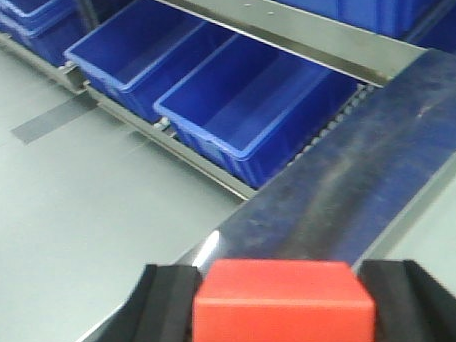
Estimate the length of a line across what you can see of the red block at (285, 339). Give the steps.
Actual size ≈ 3.1 cm
Opposite edges: (193, 339), (372, 339)
Size in the image = 372 − 193 = 179 px
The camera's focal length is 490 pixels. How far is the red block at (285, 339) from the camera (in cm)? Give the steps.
Depth = focal length × actual size / size in the image = 490 × 3.1 / 179 = 8.5 cm
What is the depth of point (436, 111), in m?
0.432
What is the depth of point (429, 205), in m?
0.423
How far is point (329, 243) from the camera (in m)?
0.385
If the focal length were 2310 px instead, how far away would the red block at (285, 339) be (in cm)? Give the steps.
Depth = focal length × actual size / size in the image = 2310 × 3.1 / 179 = 40.0 cm
